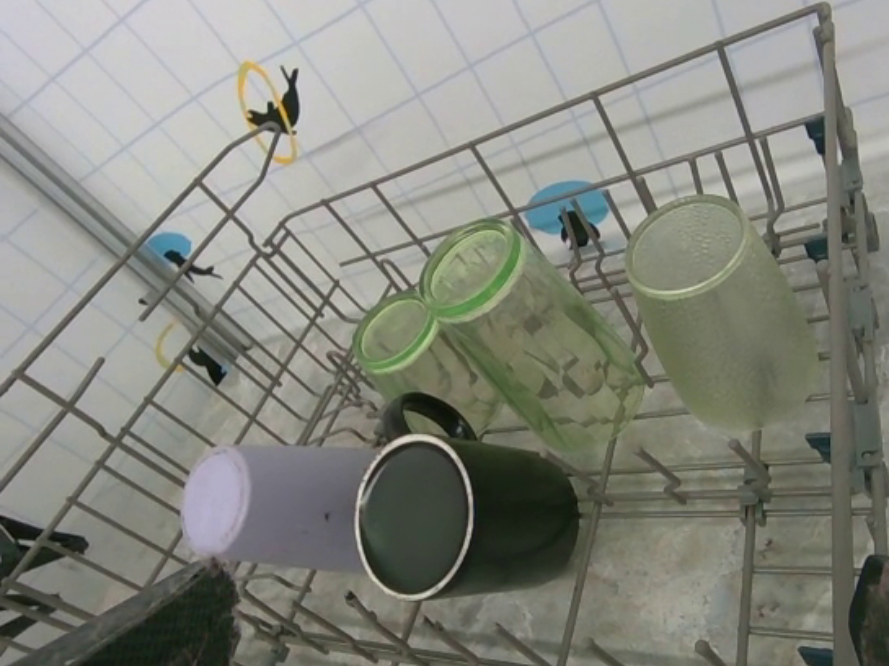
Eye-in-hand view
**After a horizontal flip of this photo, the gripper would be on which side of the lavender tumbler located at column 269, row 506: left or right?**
left

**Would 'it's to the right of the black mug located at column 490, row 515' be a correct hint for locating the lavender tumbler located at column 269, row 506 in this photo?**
no

